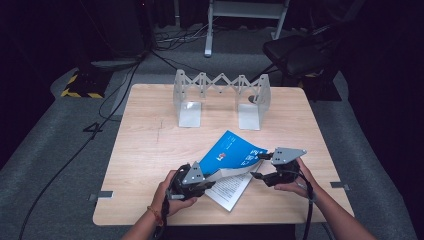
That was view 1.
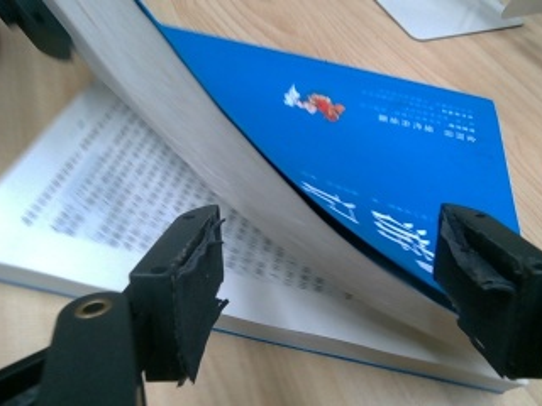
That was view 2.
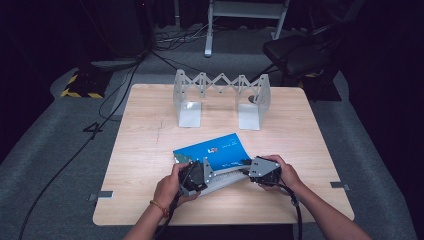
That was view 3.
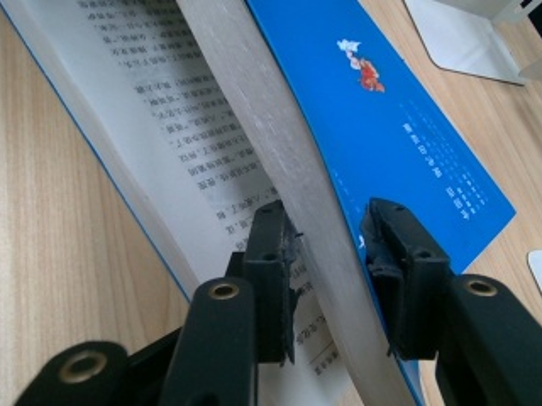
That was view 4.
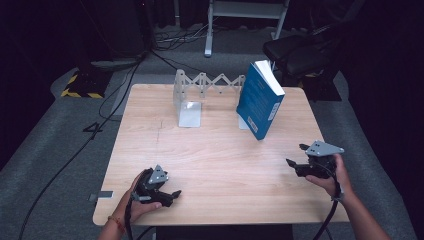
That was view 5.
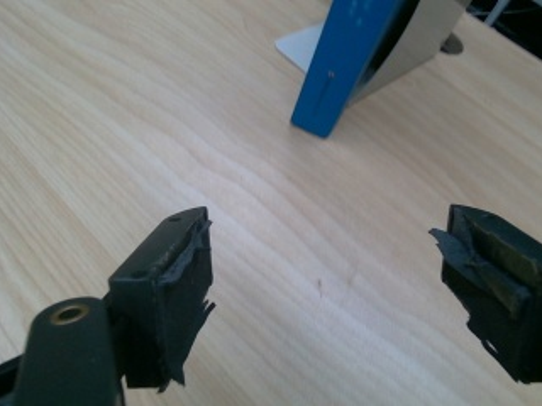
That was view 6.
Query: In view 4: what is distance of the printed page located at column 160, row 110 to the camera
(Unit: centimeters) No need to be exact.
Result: 15 centimeters
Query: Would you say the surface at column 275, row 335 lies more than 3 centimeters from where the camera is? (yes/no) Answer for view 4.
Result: Yes
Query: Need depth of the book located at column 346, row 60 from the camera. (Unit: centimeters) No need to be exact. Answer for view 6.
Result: 20 centimeters
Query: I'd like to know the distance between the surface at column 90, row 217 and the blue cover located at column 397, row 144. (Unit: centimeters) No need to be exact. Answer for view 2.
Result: 15 centimeters
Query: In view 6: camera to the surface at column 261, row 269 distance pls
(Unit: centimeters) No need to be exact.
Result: 19 centimeters
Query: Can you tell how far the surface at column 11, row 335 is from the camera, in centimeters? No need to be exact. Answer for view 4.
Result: 11 centimeters
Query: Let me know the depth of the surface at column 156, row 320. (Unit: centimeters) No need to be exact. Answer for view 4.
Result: 13 centimeters
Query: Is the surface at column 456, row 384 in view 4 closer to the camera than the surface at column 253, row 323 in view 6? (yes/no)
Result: Yes
